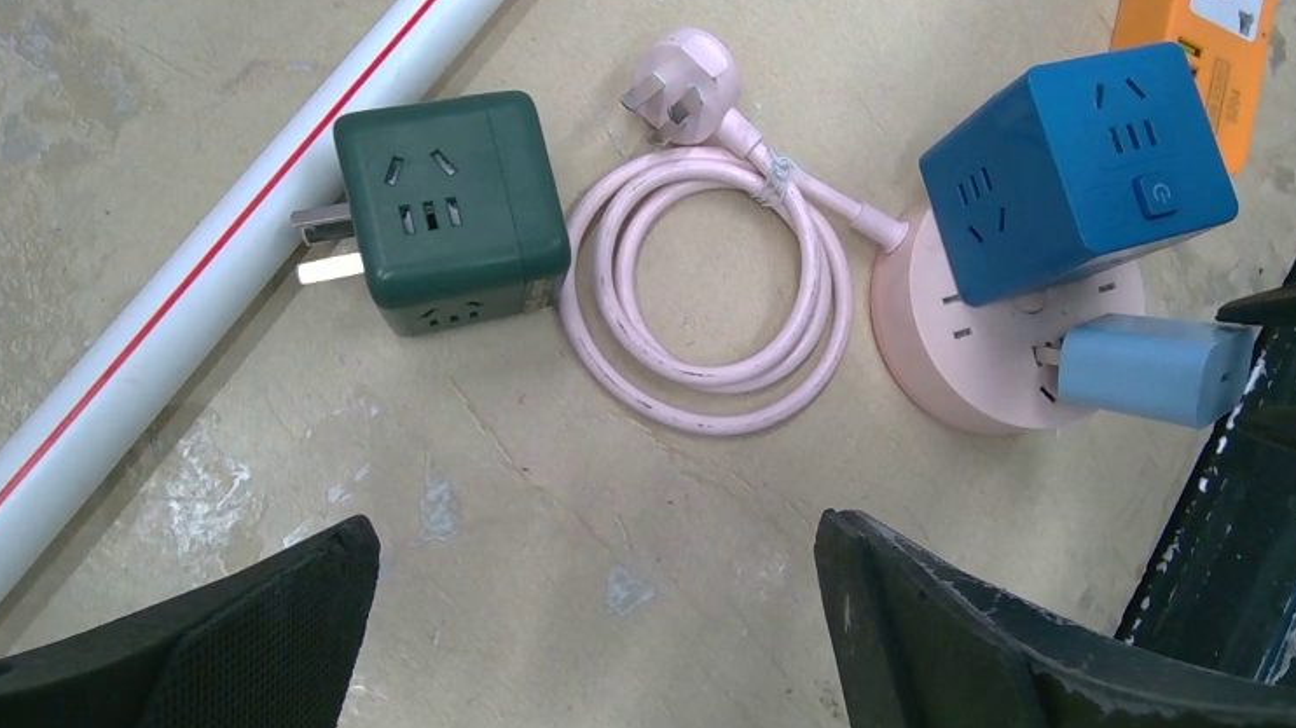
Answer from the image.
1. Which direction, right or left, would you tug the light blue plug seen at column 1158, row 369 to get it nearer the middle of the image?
left
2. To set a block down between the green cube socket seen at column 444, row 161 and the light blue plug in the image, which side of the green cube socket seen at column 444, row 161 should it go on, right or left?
right
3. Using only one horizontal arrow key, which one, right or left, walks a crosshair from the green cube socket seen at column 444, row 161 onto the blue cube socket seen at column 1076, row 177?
right
